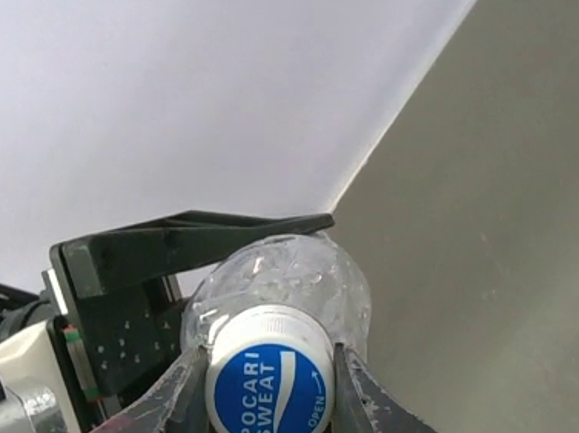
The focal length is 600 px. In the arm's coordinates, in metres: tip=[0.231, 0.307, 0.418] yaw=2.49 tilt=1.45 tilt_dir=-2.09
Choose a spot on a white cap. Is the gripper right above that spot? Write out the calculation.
White cap: at (269, 375)
Where the gripper would land: (273, 358)
Gap right in the picture: about 0.011 m
Gap up in the picture: about -0.010 m
Picture right, in the arm's axes = (cos(yaw), sin(yaw)) = (cos(2.49), sin(2.49)) = (-0.795, 0.606)
Picture up, in the arm's axes = (-sin(yaw), cos(yaw)) = (-0.606, -0.795)
Move = gap right * picture right + gap up * picture up = 0.011 * (-0.795, 0.606) + (-0.010) * (-0.606, -0.795) = (-0.003, 0.015) m
Target = tip + move = (0.231, 0.307) + (-0.003, 0.015) = (0.228, 0.322) m
Length of the move = sqrt((-0.003)^2 + 0.015^2) = 0.015 m
Lined up (within 0.02 m)? 0.015 < 0.02, so yes
